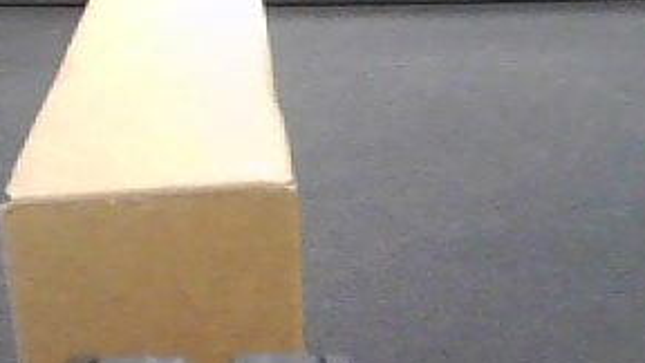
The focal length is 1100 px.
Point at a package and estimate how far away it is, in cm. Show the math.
Pixel: (151, 164)
Edge pixels: (5, 189), (291, 172)
Apparent size = sqrt((291 - 5)^2 + (189 - 172)^2) = 287 px
Real size ≈ 5.3 cm
Distance = focal length * real size / apparent size = 1100 * 5.3 / 287 = 20.3 cm
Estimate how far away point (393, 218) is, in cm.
54.1
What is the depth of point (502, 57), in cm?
79.1
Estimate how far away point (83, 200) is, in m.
0.199
